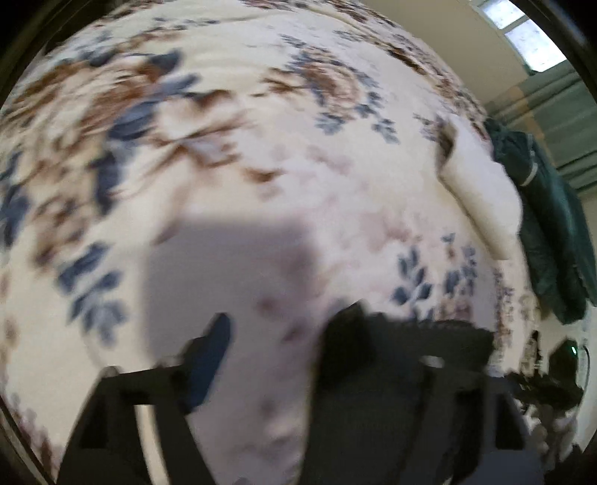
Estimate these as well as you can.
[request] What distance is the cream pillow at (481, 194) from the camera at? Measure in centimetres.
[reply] It's 27.9 cm away.
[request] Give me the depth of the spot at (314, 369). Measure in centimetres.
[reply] Around 15.1 cm.
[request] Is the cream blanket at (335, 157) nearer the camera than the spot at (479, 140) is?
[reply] Yes.
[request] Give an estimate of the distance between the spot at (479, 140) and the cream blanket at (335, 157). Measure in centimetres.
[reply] Close to 60.1 cm.
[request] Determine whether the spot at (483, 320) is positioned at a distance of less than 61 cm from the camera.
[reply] Yes.
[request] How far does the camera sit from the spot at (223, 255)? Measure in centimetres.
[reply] The camera is 14.1 cm from the spot at (223, 255).
